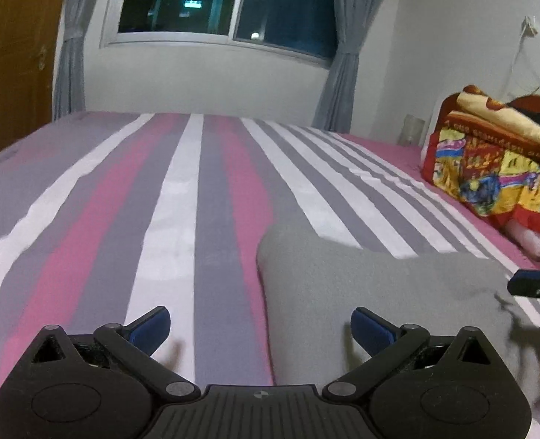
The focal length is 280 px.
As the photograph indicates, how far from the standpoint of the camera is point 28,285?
16.2cm

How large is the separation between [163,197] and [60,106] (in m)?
1.669

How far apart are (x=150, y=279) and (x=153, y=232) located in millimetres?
79

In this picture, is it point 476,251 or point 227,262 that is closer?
point 227,262

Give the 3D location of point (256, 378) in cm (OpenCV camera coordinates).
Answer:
(-0.8, 10.2, 15.7)

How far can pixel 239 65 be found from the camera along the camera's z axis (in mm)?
1693

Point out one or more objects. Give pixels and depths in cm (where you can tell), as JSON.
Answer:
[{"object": "pants", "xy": [372, 283]}, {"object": "brown door", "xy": [14, 68]}, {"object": "striped bed", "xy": [173, 217], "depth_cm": 32.0}, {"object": "dark window", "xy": [224, 16]}, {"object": "bright patterned blanket", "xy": [490, 164], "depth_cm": 64.3}]

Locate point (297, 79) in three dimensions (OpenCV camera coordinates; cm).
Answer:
(20.8, -103.3, 184.7)

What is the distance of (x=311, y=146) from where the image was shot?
0.825 m

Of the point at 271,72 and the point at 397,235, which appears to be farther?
the point at 271,72

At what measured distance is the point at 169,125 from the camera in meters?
0.780

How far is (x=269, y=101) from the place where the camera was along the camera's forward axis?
6.128 ft

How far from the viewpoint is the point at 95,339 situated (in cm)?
7.3

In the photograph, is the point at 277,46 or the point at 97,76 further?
the point at 277,46

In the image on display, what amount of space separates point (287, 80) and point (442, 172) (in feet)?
4.557

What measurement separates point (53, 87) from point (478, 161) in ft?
7.535

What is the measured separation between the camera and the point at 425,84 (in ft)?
5.029

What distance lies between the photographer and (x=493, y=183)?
0.618 meters
